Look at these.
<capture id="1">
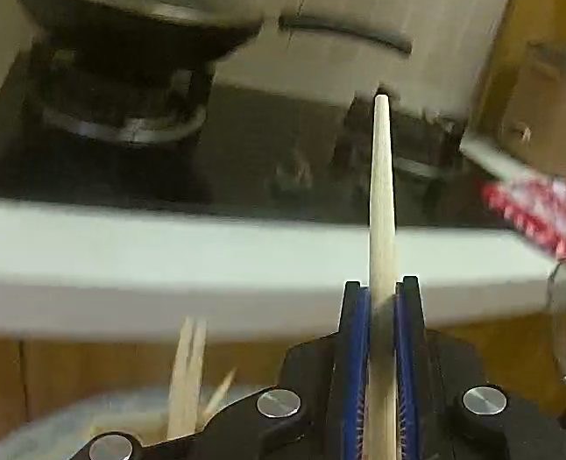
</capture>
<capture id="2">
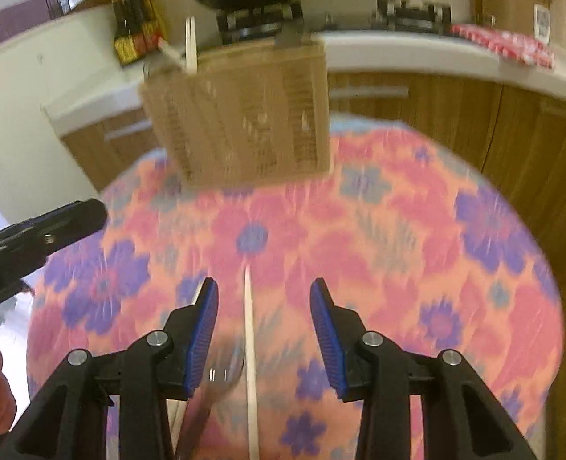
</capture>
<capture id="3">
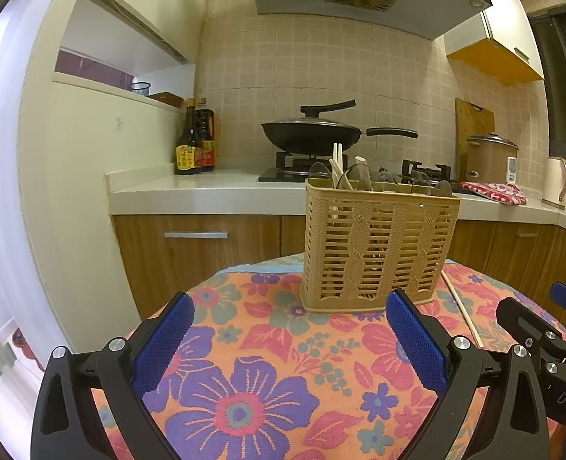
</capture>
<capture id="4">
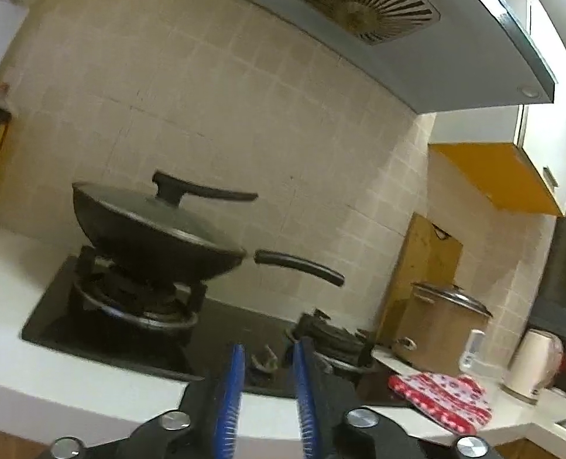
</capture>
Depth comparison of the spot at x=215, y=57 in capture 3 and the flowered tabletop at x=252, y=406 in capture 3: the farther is the spot at x=215, y=57 in capture 3.
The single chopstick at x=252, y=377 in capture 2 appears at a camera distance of 175 millimeters.
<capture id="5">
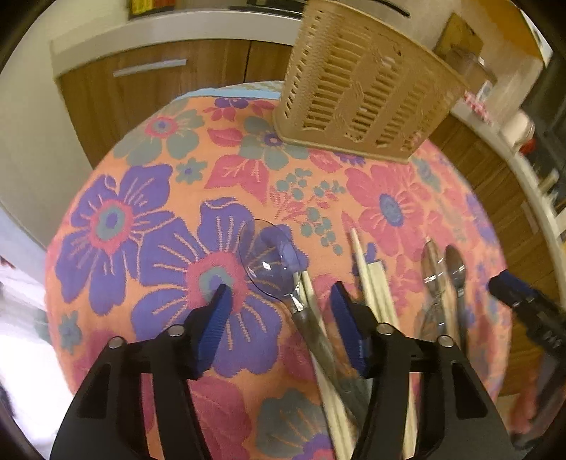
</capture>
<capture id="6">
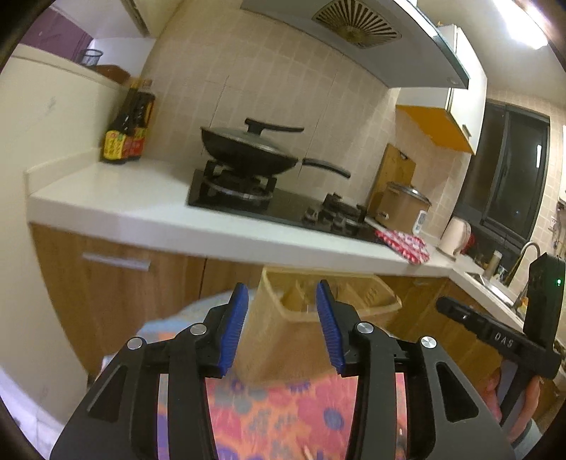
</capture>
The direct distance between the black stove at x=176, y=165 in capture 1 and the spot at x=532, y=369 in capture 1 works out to 561 millimeters.
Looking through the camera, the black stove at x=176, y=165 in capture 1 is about 524 millimeters away.
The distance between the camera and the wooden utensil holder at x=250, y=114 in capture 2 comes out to 237 millimeters.
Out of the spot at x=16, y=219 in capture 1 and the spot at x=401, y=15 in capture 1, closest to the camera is the spot at x=16, y=219 in capture 1.
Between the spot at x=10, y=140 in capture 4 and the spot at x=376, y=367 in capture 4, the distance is 966 millimeters.
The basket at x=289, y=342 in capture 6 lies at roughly 191 millimeters from the camera.
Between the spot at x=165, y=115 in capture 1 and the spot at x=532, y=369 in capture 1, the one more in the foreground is the spot at x=165, y=115 in capture 1.
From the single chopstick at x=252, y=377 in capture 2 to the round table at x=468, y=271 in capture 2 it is 200 millimeters.
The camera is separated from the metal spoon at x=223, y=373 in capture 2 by 180 millimeters.
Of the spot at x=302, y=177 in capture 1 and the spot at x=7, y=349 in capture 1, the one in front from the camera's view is the spot at x=7, y=349 in capture 1.
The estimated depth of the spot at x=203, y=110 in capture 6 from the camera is 718 millimeters.
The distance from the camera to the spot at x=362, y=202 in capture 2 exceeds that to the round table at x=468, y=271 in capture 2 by 67 millimeters.
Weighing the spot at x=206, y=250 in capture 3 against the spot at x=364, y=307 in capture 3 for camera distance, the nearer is the spot at x=364, y=307 in capture 3.
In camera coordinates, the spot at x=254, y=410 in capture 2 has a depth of 160 millimeters.
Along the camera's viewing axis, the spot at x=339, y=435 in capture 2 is 142 millimeters out.
